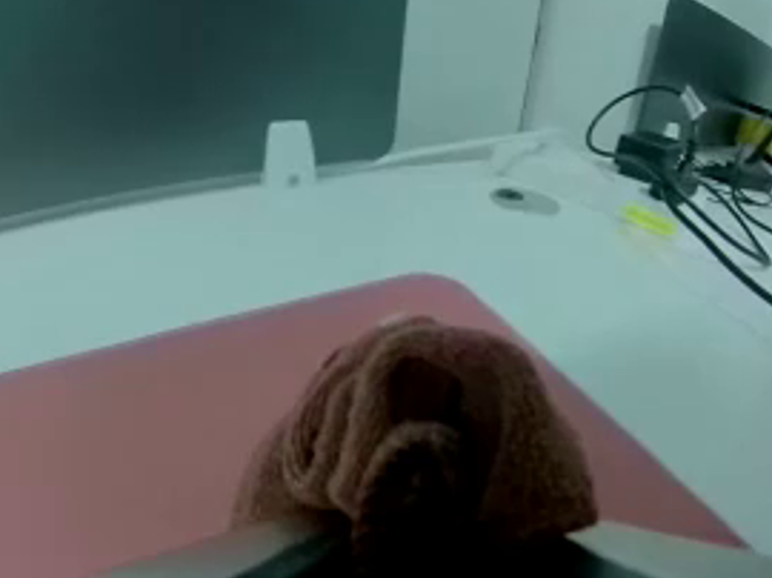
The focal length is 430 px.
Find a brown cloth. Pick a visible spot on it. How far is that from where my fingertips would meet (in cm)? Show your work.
Where the fingertips would meet: at (462, 498), depth ≈ 11.0 cm
Brown cloth: at (427, 433), depth ≈ 8.7 cm
Forward = object depth − fingertip depth = 8.7 − 11.0 = -2.3 cm
Right of the fingertips ≈ -0.9 cm
Down from the fingertips ≈ -2.6 cm
Distance = √(forward² + right² + down²) = √((-2.3)² + (-0.9)² + (-2.6)²) = 3.6 cm
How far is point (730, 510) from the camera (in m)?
0.14
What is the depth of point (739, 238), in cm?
38.8
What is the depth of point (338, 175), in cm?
38.7
